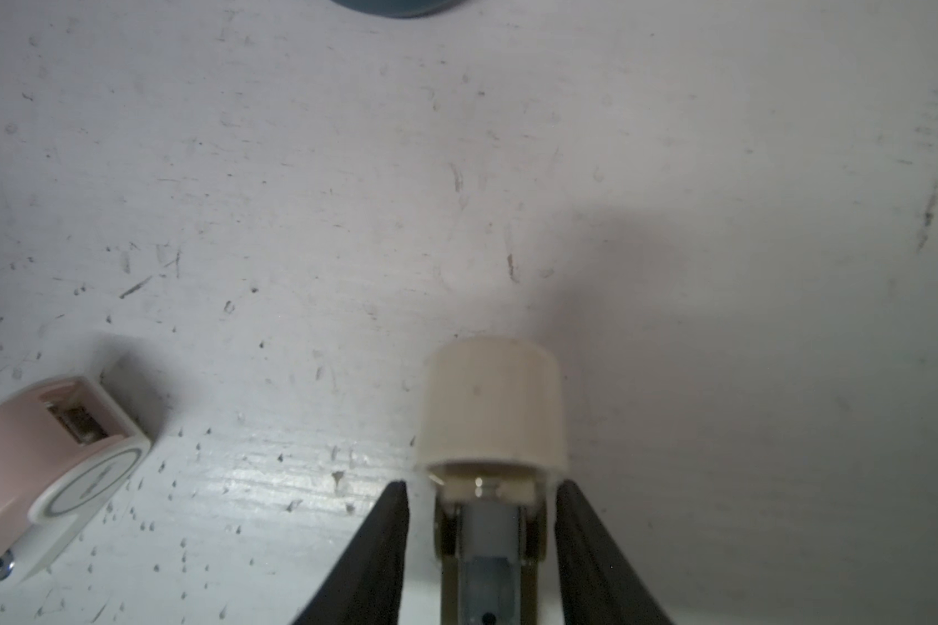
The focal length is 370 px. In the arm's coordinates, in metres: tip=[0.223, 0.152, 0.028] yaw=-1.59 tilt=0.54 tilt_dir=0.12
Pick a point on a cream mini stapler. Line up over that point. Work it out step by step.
Cream mini stapler: at (492, 403)
Where the gripper would land: (477, 499)
Offset right in the picture ≈ 0.005 m
Offset up in the picture ≈ 0.033 m
Picture right, in the arm's axes = (cos(yaw), sin(yaw)) = (cos(-1.59), sin(-1.59)) = (-0.019, -1.000)
Picture up, in the arm's axes = (-sin(yaw), cos(yaw)) = (1.000, -0.019)
Move = offset right × picture right + offset up × picture up = 0.005 × (-0.019, -1.000) + 0.033 × (1.000, -0.019) = (0.033, -0.006) m
New position = tip + move = (0.223, 0.152) + (0.033, -0.006) = (0.256, 0.146) m
Length of the move = √(0.033² + (-0.006)²) = 0.034 m
Lined up to begin with (within 0.02 m)? 0.034 ≥ 0.02, so no
